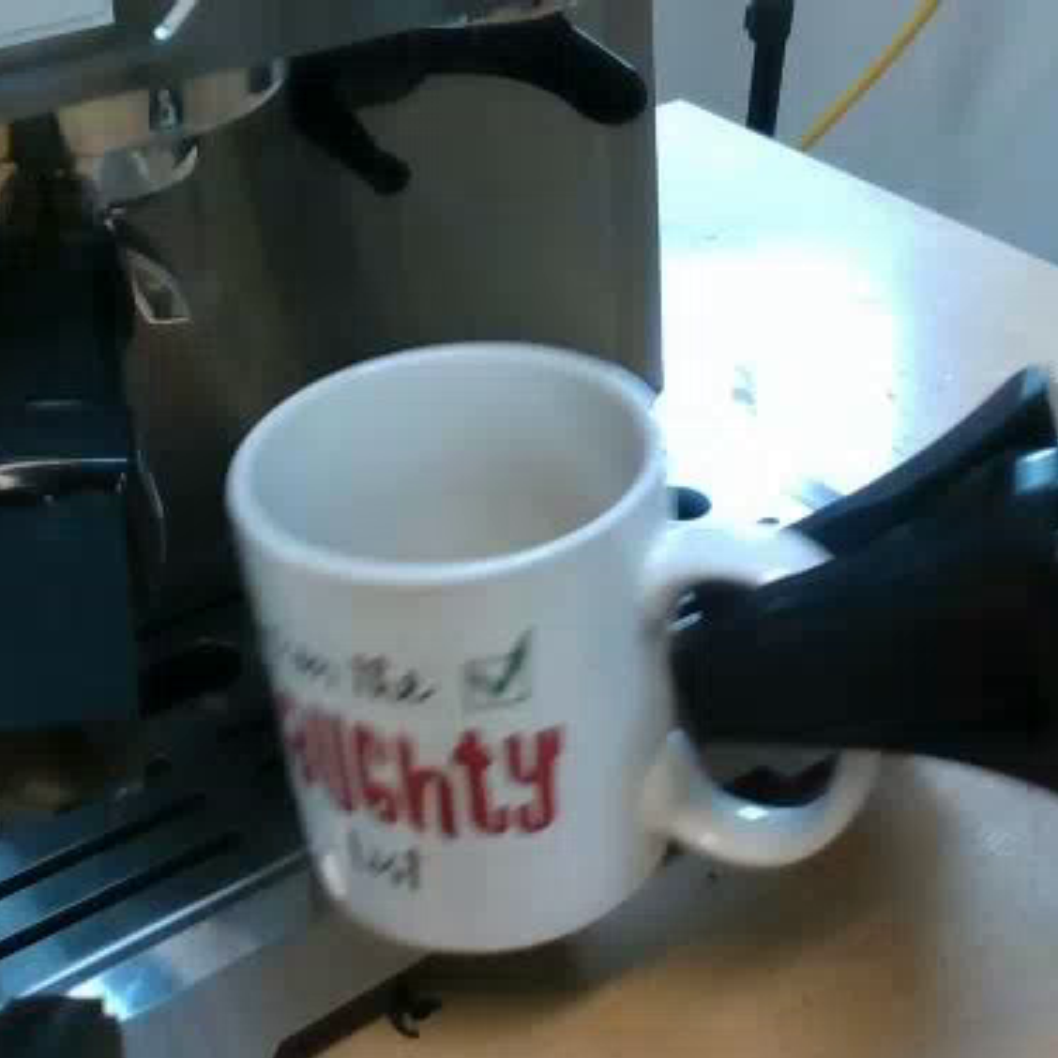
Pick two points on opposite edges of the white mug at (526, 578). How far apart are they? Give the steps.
True span ≈ 11.7 cm
Edge pixels: (459, 343), (621, 905)
Span in pixels = sqrt((621 - 459)^2 + (905 - 343)^2) = 585 px
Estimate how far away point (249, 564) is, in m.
0.304
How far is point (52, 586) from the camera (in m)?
0.216
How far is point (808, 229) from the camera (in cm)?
77.3
